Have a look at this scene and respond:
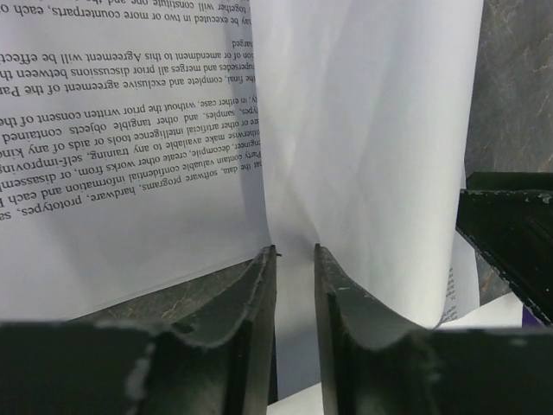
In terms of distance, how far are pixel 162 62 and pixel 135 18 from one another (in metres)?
0.01

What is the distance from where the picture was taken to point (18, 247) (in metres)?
0.12

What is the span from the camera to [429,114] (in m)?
0.16

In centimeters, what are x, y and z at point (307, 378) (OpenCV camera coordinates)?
(1.5, 8.4, 18.2)

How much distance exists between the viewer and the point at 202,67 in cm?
13.8

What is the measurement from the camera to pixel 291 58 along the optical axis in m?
0.15

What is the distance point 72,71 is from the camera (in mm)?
117

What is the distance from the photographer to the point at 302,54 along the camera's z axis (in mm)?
150

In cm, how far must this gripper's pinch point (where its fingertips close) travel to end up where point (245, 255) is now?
2.1

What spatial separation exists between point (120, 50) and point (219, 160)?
48 mm

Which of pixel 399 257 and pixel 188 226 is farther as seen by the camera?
pixel 399 257

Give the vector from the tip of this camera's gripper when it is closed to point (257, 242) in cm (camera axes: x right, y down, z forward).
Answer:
(-1.5, -0.4, 1.0)

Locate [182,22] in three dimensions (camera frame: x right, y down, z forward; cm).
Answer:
(-3.3, -6.4, 13.3)

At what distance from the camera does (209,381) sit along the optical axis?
4.5 cm

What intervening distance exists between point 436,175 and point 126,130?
0.12 m

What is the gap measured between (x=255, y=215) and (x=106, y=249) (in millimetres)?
57

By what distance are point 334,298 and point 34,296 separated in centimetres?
9.2

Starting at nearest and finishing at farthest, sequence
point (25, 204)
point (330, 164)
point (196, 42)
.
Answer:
point (25, 204)
point (196, 42)
point (330, 164)

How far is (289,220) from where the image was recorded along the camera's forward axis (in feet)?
0.53

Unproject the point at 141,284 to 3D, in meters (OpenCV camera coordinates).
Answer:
(-0.048, 0.027, 0.135)

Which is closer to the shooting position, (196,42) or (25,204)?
(25,204)

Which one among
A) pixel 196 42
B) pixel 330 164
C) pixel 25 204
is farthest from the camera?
pixel 330 164

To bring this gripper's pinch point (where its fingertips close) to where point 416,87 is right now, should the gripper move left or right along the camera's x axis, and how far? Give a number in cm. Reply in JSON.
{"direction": "right", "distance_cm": 5.2}

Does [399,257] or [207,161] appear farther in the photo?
[399,257]

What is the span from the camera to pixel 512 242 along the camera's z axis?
148 mm

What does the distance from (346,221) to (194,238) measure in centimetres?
6.8

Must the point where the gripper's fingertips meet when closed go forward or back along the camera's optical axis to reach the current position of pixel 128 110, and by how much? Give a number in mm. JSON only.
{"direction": "back", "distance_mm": 22}
